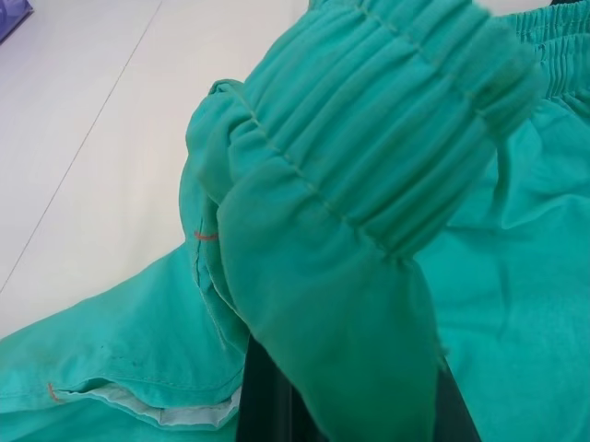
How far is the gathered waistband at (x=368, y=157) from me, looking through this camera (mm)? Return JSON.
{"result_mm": 63}
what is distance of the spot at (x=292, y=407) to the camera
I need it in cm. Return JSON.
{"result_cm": 6.1}
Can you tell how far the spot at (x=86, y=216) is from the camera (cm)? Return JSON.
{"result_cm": 23.6}
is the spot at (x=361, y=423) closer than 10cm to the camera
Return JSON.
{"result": true}
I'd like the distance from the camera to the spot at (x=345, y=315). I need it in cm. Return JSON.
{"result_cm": 6.3}
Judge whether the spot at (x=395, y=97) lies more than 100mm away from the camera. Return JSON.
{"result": false}
